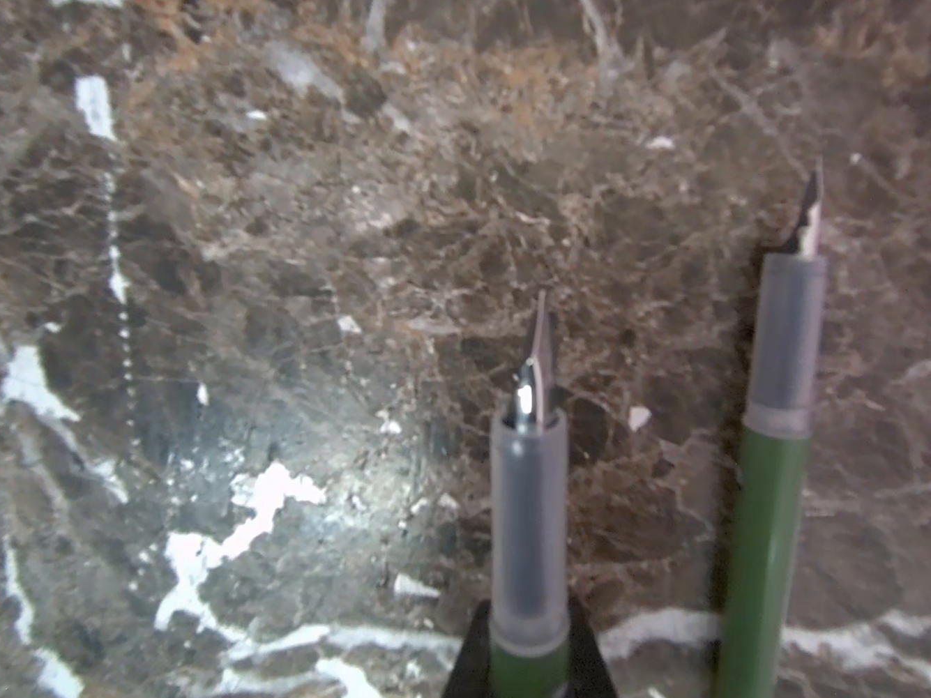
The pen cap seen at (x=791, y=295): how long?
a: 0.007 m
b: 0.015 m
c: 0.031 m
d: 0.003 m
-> c
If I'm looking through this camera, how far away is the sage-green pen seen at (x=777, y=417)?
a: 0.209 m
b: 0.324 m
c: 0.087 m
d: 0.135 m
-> c
